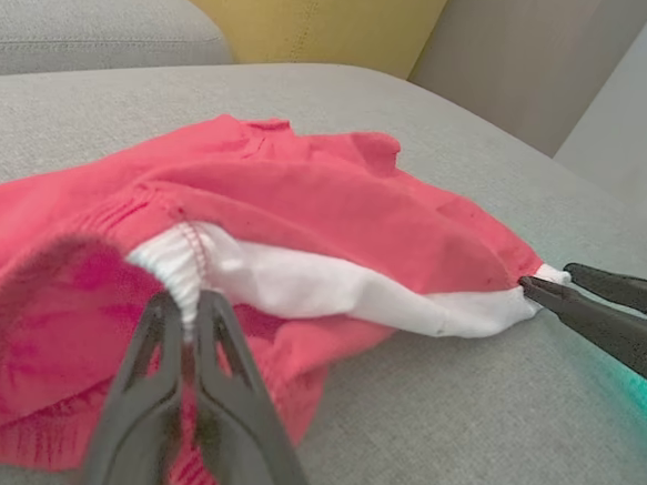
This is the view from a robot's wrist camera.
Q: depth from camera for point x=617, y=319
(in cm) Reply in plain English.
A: The range from the camera to point x=617, y=319 is 28.0 centimetres.
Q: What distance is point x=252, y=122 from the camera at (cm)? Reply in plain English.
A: Seen from the camera, point x=252, y=122 lies at a depth of 31.3 centimetres.
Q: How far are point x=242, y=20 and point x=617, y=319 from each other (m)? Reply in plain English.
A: Going straight from point x=242, y=20 to point x=617, y=319 covers 0.609 metres.
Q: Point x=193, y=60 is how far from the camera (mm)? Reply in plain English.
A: Relative to the camera, point x=193, y=60 sits at a depth of 647 millimetres.
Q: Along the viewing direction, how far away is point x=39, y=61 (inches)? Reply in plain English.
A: The distance between the lens and point x=39, y=61 is 19.3 inches.
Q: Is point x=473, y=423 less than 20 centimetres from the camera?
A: No
